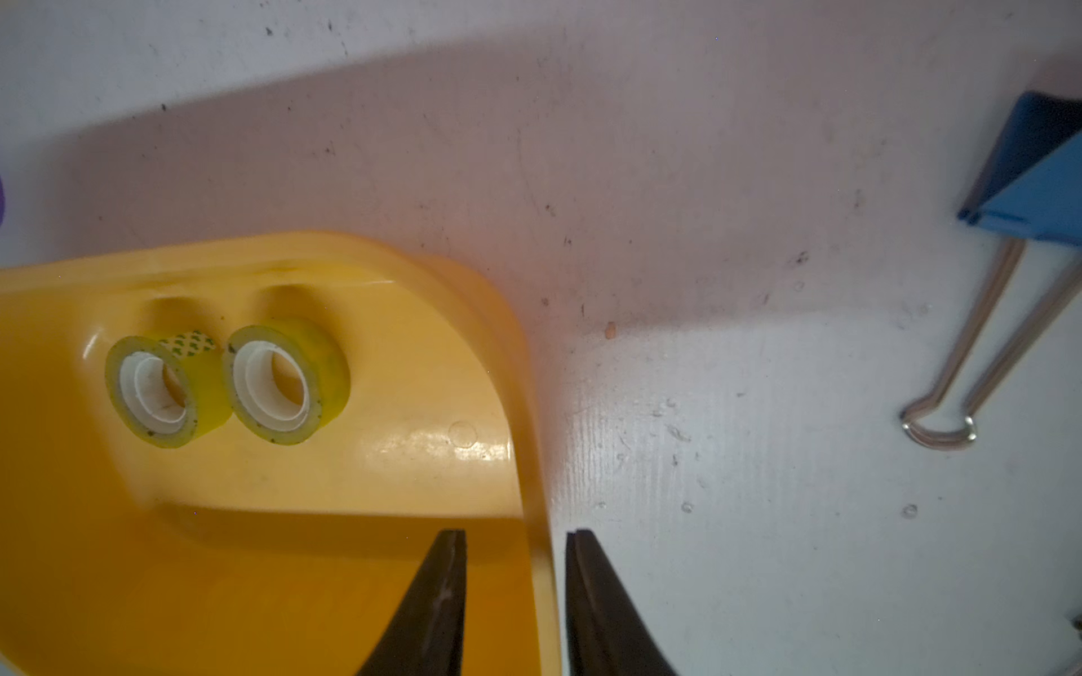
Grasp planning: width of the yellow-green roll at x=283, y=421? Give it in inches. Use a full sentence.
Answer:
The yellow-green roll at x=283, y=421 has a width of 1.8 inches.
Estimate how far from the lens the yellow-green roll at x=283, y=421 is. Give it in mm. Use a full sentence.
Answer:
Relative to the camera, the yellow-green roll at x=283, y=421 sits at a depth of 154 millimetres.
